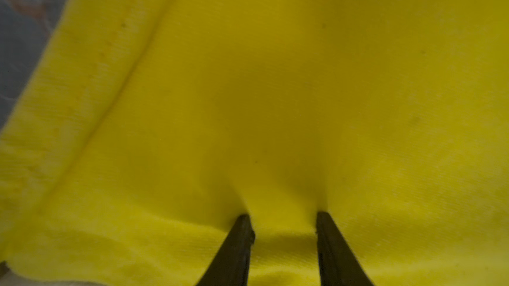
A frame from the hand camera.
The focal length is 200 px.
[request] Sighting down the gripper, is the cloth at <281, 80> within 30 millimetres of that line?
[reply] no
[request] If the hand keeps moving straight where it points, how far until the fingertips are level with the cloth at <281, 80>? Use mm.
[reply] 9 millimetres
